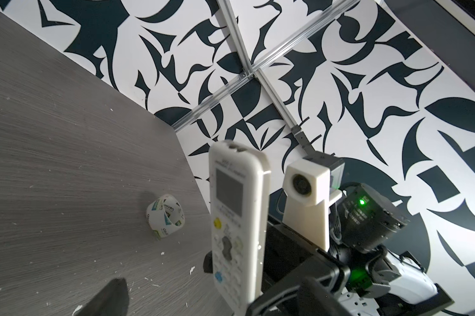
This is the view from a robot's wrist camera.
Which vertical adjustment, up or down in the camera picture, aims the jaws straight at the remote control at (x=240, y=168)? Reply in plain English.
In the camera picture, the jaws need to travel toward the remote control by going up.
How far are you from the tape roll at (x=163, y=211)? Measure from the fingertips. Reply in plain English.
Measured at the fingertips, my distance to the tape roll at (x=163, y=211) is 396 mm.
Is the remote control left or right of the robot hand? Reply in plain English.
To bring the tool in line with the remote control, nudge it right.
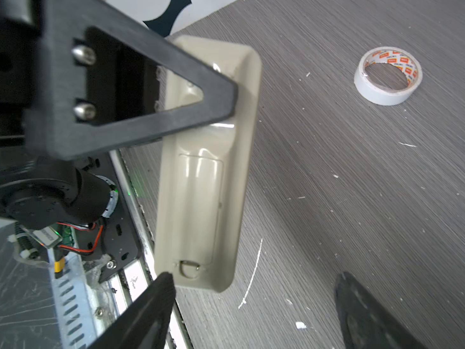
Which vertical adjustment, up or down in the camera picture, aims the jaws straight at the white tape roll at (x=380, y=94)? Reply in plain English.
In the camera picture, the jaws need to travel toward the white tape roll by going up.
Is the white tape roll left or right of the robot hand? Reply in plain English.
To bring the tool in line with the white tape roll, nudge it right.
